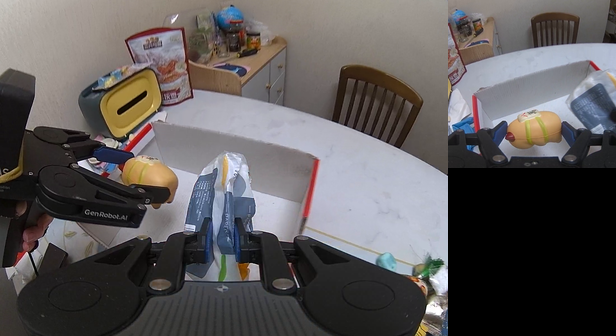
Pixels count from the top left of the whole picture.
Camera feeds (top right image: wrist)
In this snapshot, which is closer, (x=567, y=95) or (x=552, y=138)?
(x=552, y=138)

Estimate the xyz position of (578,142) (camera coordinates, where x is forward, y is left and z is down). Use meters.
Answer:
(0.076, -0.034, 0.042)

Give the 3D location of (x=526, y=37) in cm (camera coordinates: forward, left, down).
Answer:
(112.2, 5.8, -45.9)

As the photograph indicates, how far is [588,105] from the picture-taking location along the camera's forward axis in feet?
0.497

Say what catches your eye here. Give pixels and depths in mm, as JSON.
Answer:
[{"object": "counter", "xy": [554, 57], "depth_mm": 468}, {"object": "toy", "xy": [534, 130], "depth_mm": 133}, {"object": "box", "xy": [537, 88], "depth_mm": 276}]

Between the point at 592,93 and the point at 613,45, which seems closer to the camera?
the point at 592,93

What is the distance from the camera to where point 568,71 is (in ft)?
0.899

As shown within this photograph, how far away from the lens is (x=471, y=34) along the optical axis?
70.2 cm

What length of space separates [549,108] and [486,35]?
0.584m

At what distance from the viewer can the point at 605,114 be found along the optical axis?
0.137 metres

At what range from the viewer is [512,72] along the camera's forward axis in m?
0.422

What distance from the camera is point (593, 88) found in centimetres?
14.6

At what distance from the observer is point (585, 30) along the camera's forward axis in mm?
1192

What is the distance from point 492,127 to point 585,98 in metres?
0.217

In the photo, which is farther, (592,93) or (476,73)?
(476,73)

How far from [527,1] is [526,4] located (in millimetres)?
29

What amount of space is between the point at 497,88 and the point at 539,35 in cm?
93.6

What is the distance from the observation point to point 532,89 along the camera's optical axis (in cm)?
27.2
